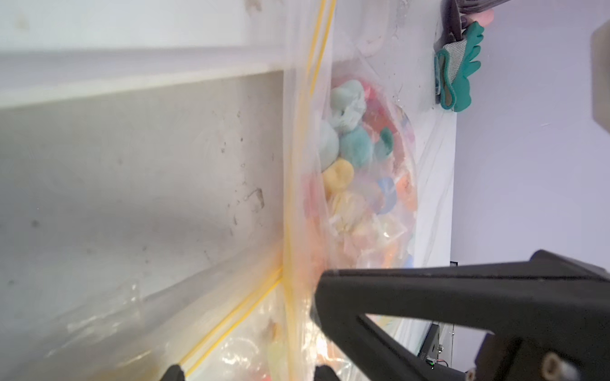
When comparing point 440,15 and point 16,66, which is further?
point 440,15

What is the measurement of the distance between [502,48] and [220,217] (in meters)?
0.646

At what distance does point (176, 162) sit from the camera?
0.296 ft

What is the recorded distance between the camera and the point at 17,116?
0.055 metres

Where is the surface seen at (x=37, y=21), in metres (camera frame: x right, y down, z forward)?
(-0.055, -0.033, 0.056)

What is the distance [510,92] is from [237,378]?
2.118 feet

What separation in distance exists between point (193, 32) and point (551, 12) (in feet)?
2.167

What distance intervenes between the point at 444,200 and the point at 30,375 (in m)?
0.563

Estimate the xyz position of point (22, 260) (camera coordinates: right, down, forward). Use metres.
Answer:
(-0.063, 0.014, 0.058)

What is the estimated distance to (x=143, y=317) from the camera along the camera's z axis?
84 mm

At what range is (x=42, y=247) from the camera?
6.1 cm

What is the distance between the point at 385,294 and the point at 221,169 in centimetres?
7.0

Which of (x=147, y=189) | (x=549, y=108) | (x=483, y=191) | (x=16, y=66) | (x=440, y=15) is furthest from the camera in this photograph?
(x=483, y=191)

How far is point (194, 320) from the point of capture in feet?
0.332

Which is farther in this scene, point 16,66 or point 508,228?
point 508,228

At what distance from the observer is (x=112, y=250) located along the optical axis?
0.075 m

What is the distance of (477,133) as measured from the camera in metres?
0.626

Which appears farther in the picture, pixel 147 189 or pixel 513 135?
pixel 513 135

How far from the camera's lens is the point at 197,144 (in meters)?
0.097

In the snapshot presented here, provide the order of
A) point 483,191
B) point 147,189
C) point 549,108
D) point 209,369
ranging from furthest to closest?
1. point 483,191
2. point 549,108
3. point 209,369
4. point 147,189

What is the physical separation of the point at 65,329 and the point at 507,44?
0.703 metres

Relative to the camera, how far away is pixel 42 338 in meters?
0.061

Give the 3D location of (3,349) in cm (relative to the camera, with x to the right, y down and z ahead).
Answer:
(-6.6, 3.3, 5.5)
